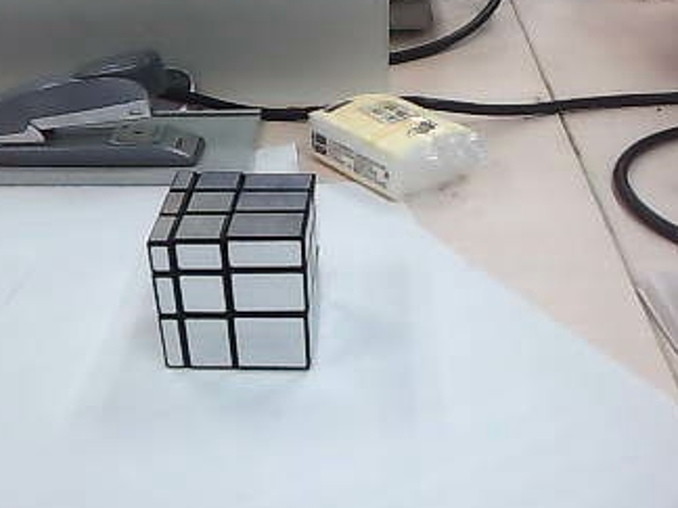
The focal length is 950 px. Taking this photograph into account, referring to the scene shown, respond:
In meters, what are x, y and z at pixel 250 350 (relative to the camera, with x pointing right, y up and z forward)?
(-0.034, -0.036, 0.358)

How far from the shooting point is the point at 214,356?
1.184 feet

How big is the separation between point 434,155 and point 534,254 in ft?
0.250

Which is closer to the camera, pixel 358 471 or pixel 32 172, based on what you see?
pixel 358 471

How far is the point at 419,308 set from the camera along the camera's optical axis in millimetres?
398

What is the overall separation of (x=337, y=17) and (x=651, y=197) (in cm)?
20.7

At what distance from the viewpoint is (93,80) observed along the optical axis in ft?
1.638

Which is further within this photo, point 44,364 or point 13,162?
point 13,162

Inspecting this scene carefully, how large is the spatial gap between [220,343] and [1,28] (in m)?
0.318

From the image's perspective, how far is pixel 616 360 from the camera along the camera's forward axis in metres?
0.366

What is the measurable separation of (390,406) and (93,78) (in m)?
0.262

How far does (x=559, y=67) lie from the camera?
25.43 inches

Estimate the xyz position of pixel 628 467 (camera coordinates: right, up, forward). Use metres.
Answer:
(0.095, -0.070, 0.316)

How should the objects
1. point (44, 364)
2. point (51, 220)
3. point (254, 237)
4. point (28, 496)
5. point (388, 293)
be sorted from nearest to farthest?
point (28, 496) < point (254, 237) < point (44, 364) < point (388, 293) < point (51, 220)

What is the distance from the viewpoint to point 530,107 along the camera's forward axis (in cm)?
57.5

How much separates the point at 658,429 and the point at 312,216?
0.143 metres

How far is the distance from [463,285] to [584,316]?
5.2cm

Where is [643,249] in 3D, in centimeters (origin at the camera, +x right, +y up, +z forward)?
(13.8, 0.2, 43.9)

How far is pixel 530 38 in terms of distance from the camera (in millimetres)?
698

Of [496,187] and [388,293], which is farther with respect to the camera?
[496,187]

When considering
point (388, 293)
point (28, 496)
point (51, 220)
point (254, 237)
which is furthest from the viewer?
point (51, 220)

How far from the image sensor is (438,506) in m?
0.301

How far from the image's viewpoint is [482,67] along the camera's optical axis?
64.8 cm
